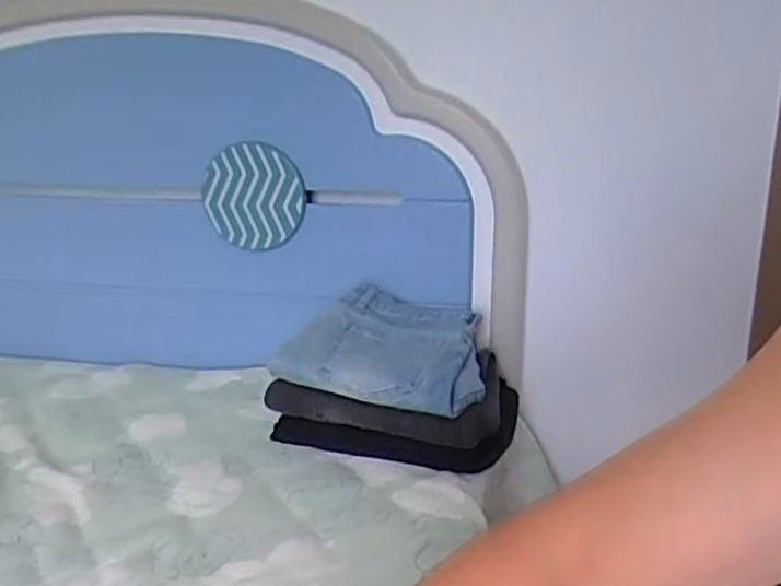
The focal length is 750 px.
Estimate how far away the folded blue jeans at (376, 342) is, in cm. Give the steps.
Edge pixels: (280, 346), (483, 398)
True span ≈ 31.0 cm
Span in the image = sqrt((483 - 280)^2 + (398 - 346)^2) = 210 px
Distance = focal length * true span / span in the image = 750 * 31.0 / 210 = 110.7 cm
